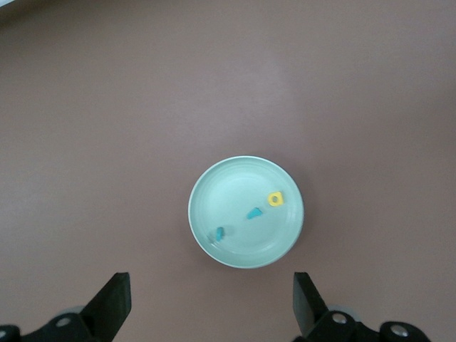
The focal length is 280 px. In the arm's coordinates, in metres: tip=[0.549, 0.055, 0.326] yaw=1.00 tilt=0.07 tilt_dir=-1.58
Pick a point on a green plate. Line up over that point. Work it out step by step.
Green plate: at (239, 224)
Going straight down, the gripper lands at: (235, 185)
Offset right in the picture ≈ 0.007 m
Offset up in the picture ≈ -0.070 m
Picture right, in the arm's axes = (cos(yaw), sin(yaw)) = (cos(1.00), sin(1.00)) = (0.540, 0.841)
Picture up, in the arm's axes = (-sin(yaw), cos(yaw)) = (-0.841, 0.540)
Move = offset right * picture right + offset up * picture up = 0.007 * (0.540, 0.841) + (-0.070) * (-0.841, 0.540) = (0.063, -0.032) m
Goal = tip + move = (0.549, 0.055) + (0.063, -0.032) = (0.612, 0.023) m
Length of the move = sqrt(0.063^2 + (-0.032)^2) = 0.071 m
Already lined up (within 0.02 m)? 0.071 >= 0.02, so no
